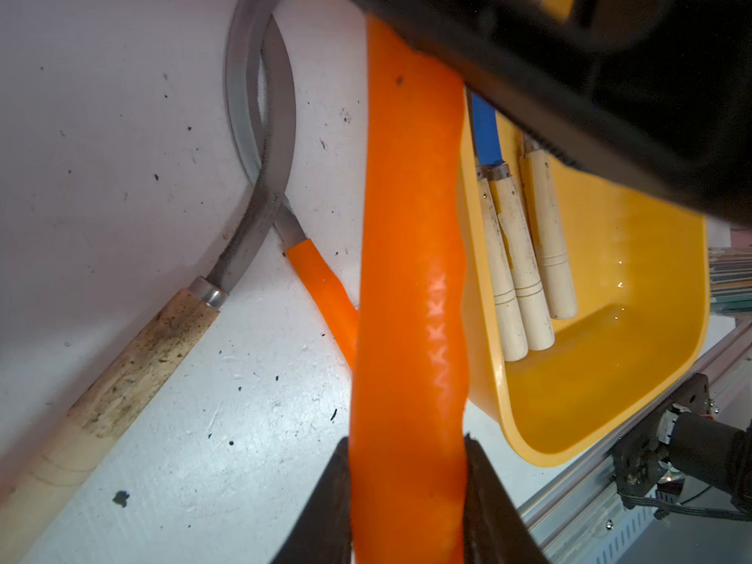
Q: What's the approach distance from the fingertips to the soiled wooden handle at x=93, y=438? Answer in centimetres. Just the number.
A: 3.1
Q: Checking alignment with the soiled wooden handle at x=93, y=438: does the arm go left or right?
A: left
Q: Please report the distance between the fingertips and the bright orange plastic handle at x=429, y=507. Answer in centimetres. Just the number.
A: 2.2
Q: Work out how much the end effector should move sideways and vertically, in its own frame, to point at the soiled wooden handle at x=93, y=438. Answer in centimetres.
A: 12.9 to the left, 3.2 down
